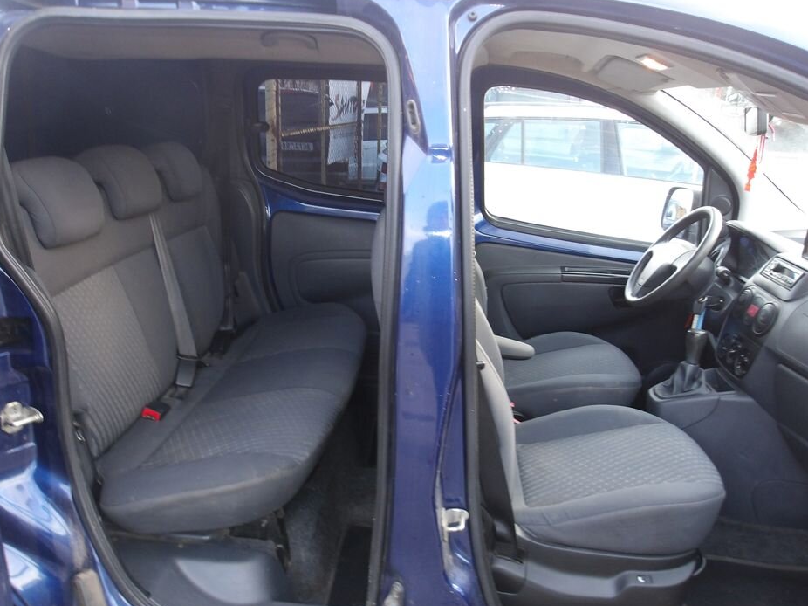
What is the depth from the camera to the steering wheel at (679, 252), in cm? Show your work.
Edge pixels: (720, 212), (629, 304)
True size across the line of sight ~ 39.5 cm
Apparent size = sqrt((720 - 629)**2 + (304 - 212)**2) = 129 px
Focal length ~ 700 px
Depth = focal length * true size / apparent size = 700 * 39.5 / 129 = 214.3 cm
